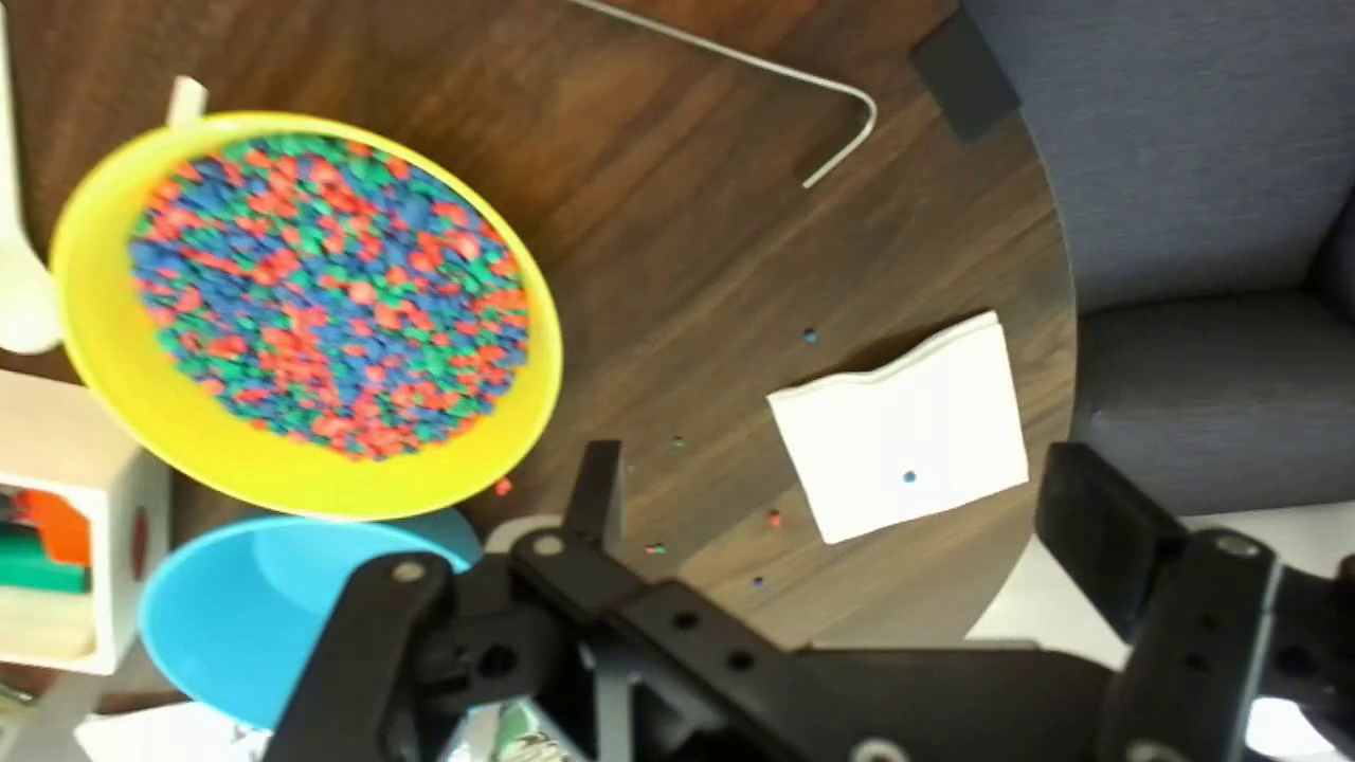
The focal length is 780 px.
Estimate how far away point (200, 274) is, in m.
0.30
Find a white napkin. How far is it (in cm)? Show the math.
Position in the image: (901, 432)
Endpoints: (798, 475), (1014, 394)
Apparent span = √((1014 - 798)² + (475 - 394)²) = 231 px
True span ≈ 12.1 cm
Distance = focal length × true span / apparent span = 780 × 12.1 / 231 = 40.9 cm
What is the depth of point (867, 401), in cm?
40.3
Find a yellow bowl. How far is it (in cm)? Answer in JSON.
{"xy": [293, 477], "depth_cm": 33.8}
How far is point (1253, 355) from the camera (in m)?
0.93
